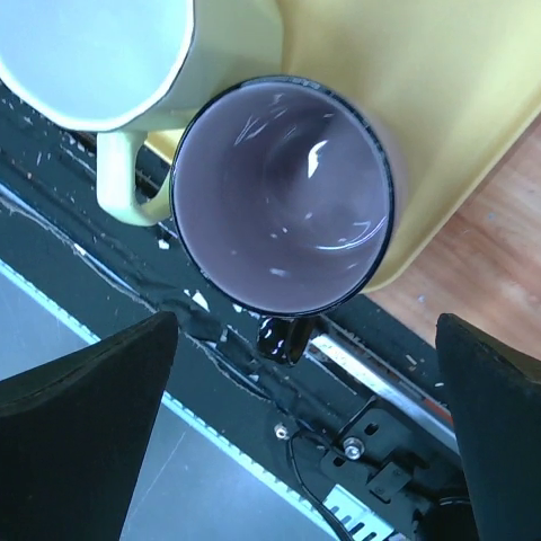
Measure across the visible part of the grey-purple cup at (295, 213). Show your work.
True size: about 8.7 cm
Edges: (212, 101), (355, 294)
Apparent size = sqrt((355 - 212)^2 + (294 - 101)^2) = 240 px
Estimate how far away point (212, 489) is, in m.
0.333
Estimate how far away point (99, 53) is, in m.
0.170
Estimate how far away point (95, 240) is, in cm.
29.7
